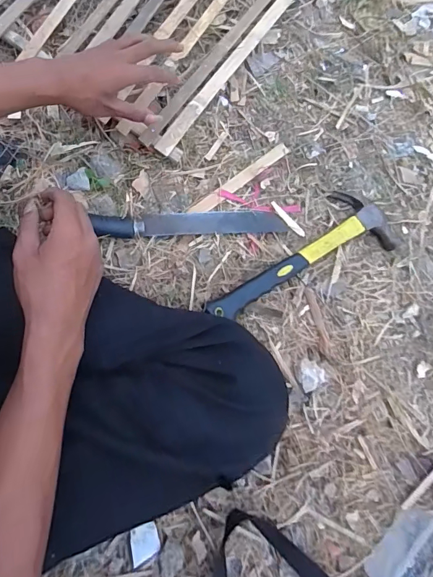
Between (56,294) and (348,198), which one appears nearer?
(56,294)

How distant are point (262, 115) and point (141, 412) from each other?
415 millimetres

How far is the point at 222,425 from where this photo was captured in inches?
15.15

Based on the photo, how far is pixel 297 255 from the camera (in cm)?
53.8

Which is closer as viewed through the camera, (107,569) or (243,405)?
(243,405)

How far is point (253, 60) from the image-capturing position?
21.97 inches

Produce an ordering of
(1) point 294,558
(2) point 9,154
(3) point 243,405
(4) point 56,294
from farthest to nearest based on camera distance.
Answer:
(1) point 294,558 > (2) point 9,154 > (3) point 243,405 > (4) point 56,294

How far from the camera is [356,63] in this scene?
601 mm

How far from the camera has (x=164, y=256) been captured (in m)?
0.509

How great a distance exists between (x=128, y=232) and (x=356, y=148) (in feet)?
1.144

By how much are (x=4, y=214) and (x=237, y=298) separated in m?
0.310

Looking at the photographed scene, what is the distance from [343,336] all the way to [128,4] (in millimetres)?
529

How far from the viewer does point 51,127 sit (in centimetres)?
47.9

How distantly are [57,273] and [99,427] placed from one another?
5.23 inches

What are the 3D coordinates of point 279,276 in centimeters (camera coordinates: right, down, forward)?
(6.9, -2.5, 52.4)

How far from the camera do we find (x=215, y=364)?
0.397 meters

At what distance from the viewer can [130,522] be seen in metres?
0.410

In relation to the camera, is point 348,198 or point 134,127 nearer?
point 134,127

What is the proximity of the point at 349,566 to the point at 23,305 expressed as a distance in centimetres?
44.3

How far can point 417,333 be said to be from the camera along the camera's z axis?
0.589 m

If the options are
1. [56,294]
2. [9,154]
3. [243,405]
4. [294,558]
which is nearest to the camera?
[56,294]

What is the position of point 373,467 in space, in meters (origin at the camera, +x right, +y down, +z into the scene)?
(0.159, 0.175, 0.571)

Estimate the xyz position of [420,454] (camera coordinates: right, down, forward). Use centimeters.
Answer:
(21.1, 16.0, 57.9)
